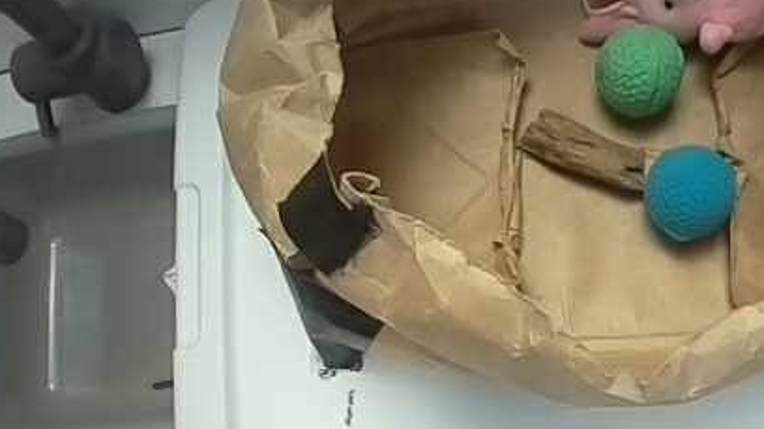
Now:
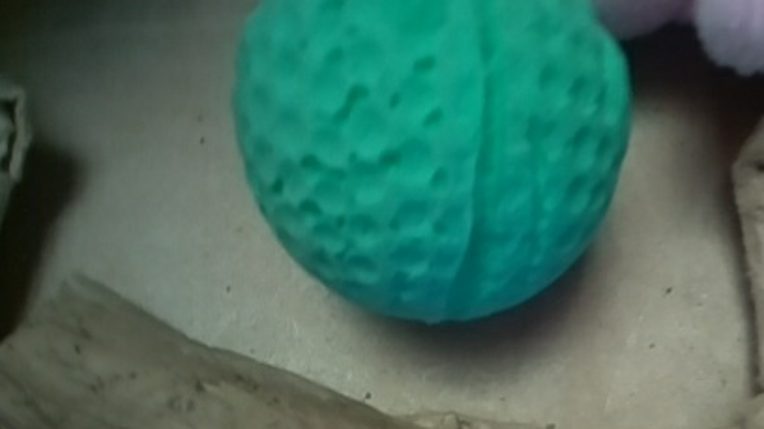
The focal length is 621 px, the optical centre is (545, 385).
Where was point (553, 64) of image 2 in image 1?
[669, 54]
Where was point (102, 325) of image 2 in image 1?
[561, 117]
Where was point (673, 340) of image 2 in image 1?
[697, 126]
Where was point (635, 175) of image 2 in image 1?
[685, 81]
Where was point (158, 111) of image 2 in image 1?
[548, 67]
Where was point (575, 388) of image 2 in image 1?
[670, 140]
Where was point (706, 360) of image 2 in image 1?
[706, 131]
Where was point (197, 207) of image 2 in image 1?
[564, 94]
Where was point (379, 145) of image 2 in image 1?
[639, 71]
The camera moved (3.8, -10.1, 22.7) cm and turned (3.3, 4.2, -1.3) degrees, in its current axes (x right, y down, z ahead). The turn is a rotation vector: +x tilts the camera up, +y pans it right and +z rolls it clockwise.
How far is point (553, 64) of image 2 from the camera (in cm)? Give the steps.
Same point in image 1: (669, 54)
Lens distortion: too large to triangulate
Estimated depth ≈ 5.2 cm
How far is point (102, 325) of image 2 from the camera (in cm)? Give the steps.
Same point in image 1: (561, 117)
Lens distortion: too large to triangulate
Estimated depth ≈ 6.5 cm
